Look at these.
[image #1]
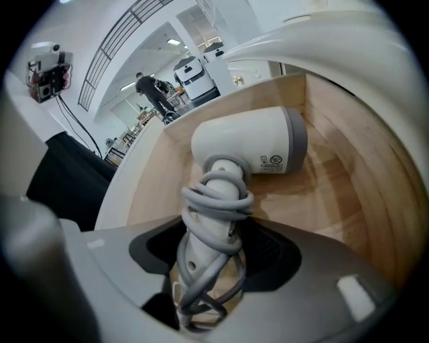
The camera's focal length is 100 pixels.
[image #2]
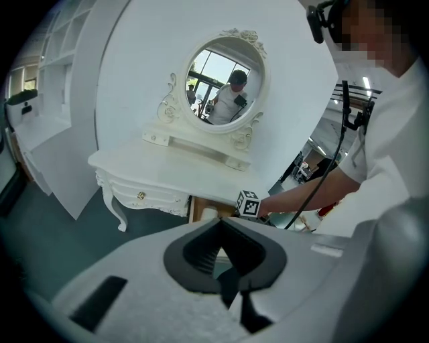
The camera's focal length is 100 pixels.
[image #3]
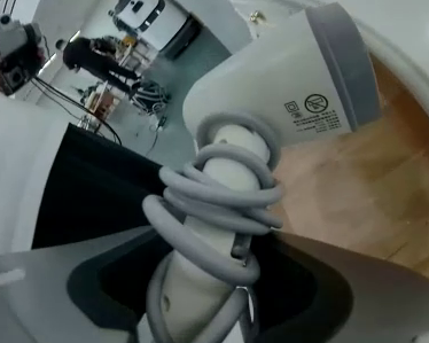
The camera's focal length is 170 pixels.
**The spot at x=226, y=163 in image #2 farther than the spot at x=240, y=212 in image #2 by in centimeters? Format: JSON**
{"result_cm": 36.2}

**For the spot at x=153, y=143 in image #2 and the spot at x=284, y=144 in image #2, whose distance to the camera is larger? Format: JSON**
{"result": "spot at x=284, y=144 in image #2"}

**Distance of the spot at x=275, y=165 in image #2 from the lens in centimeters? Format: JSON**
{"result_cm": 91.9}

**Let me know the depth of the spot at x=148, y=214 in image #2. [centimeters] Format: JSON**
{"result_cm": 90.9}

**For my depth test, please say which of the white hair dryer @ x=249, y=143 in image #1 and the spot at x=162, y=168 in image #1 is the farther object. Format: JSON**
{"result": "spot at x=162, y=168 in image #1"}

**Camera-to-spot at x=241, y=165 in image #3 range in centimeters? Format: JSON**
{"result_cm": 8.6}

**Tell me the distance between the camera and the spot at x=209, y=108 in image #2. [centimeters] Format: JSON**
{"result_cm": 61.2}

